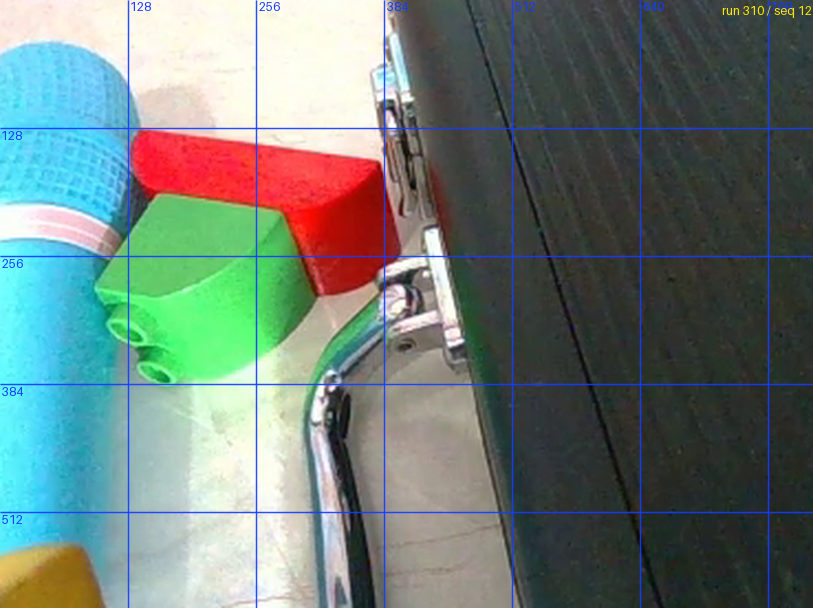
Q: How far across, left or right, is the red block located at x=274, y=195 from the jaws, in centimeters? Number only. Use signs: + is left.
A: 5.7
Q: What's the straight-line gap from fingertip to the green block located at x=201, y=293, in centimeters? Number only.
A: 11.6
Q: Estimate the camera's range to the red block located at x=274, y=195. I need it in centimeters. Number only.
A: 19.5
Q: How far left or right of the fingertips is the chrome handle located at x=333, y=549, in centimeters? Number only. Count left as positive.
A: 3.7
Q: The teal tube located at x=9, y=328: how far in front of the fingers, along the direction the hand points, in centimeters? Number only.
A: 7.8
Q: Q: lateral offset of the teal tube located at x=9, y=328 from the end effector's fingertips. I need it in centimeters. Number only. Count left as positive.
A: 10.1
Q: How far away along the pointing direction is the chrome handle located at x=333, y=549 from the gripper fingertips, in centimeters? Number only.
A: 5.7
